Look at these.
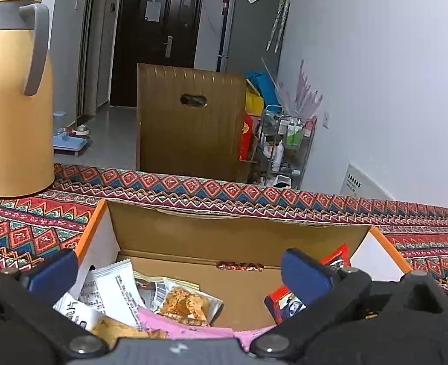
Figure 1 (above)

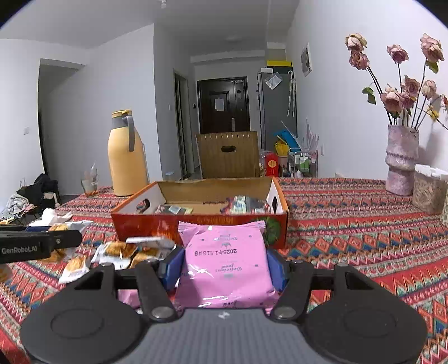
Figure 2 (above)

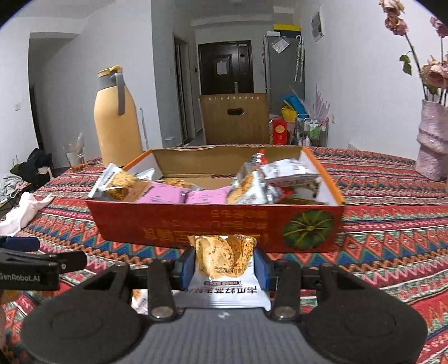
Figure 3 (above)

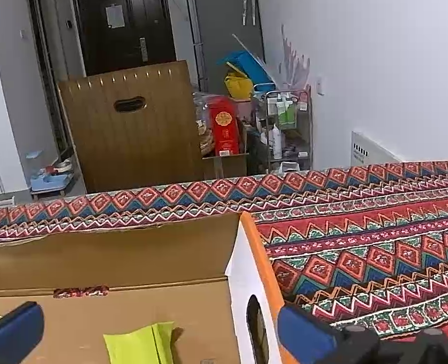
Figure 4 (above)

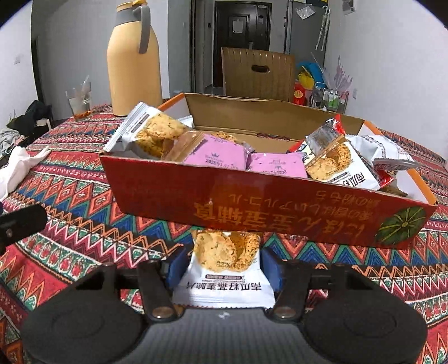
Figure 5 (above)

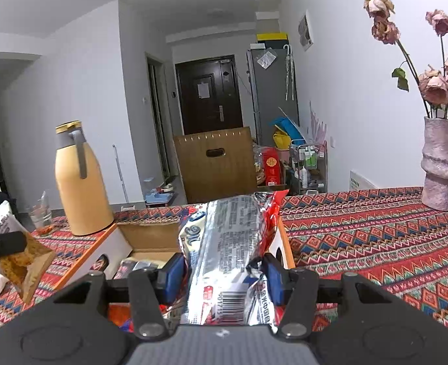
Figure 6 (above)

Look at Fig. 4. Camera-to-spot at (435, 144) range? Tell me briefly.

The spot at (435, 144) sits 87.1 cm from the camera.

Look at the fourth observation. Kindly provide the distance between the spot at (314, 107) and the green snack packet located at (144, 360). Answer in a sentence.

The real-world distance between the spot at (314, 107) and the green snack packet located at (144, 360) is approximately 178.5 cm.

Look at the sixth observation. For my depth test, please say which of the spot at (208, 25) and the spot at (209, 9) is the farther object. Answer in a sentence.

Depth comparison of the spot at (208, 25) and the spot at (209, 9): the farther is the spot at (208, 25).

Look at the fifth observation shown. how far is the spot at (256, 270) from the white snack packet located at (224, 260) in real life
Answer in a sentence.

The segment joining the white snack packet located at (224, 260) and the spot at (256, 270) has a length of 2.2 cm.

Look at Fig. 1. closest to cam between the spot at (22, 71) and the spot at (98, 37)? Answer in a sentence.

Weighing the spot at (22, 71) against the spot at (98, 37) for camera distance, the nearer is the spot at (22, 71).

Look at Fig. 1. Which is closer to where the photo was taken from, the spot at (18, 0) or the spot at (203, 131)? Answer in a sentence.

Between the spot at (18, 0) and the spot at (203, 131), the one more in the foreground is the spot at (18, 0).

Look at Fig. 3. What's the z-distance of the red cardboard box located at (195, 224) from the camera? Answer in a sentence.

The red cardboard box located at (195, 224) has a depth from the camera of 22.6 cm.

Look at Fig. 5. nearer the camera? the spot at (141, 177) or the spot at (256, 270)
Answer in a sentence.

For the spot at (141, 177) versus the spot at (256, 270), closer to the camera is the spot at (256, 270).

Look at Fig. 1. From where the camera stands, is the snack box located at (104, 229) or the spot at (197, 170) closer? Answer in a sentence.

Measured from the camera, the closer of the snack box located at (104, 229) and the spot at (197, 170) is the snack box located at (104, 229).

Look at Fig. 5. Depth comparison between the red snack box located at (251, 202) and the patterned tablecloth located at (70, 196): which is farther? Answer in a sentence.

Between the red snack box located at (251, 202) and the patterned tablecloth located at (70, 196), the object deeper in the scene is the patterned tablecloth.

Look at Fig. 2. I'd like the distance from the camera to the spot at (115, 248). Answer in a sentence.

The spot at (115, 248) has a depth from the camera of 31.4 cm.

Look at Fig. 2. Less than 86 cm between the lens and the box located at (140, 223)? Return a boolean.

true

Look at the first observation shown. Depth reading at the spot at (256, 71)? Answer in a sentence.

The distance between the lens and the spot at (256, 71) is 274.1 cm.

